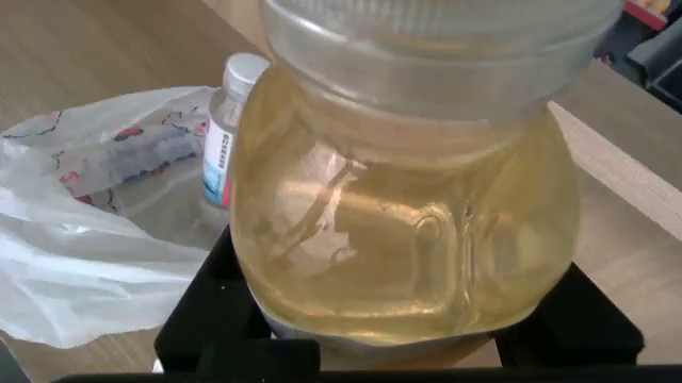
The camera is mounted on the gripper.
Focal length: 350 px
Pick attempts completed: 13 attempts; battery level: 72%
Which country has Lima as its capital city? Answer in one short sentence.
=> Lima is the capital city of Peru.
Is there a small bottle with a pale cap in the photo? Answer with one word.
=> Yes
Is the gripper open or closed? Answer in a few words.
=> Open, around a container
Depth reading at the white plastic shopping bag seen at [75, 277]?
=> 25.6 cm
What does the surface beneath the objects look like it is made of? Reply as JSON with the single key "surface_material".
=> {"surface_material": "wood"}
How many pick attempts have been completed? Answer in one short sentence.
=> 13 pick attempts have been completed.
